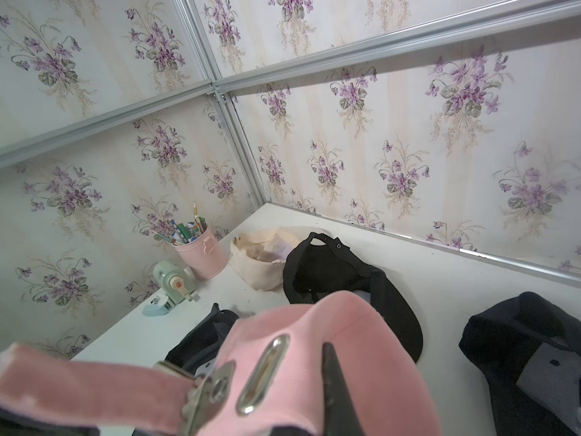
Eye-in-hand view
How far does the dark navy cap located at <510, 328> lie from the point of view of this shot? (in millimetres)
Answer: 295 millimetres
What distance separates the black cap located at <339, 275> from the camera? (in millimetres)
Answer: 484 millimetres
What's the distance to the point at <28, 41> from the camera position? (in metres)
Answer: 0.519 metres
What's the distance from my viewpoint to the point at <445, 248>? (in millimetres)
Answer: 518 millimetres
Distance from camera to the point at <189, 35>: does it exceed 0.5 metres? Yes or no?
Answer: yes
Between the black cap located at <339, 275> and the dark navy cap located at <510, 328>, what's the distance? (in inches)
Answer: 10.6 inches
